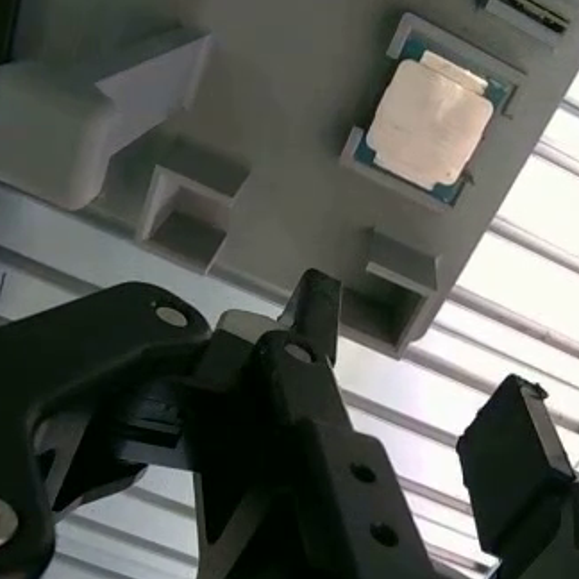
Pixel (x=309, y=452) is 25.0 cm above the table.
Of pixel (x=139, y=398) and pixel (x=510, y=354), pixel (x=139, y=398) is higher.
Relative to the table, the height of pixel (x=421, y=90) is 1.7 cm.
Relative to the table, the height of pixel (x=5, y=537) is 27.4 cm.
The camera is 31.9 cm above the table.
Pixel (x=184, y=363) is 22.9 cm above the table.
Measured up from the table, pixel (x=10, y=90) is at 13.8 cm.
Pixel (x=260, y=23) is 0.0 cm above the table.
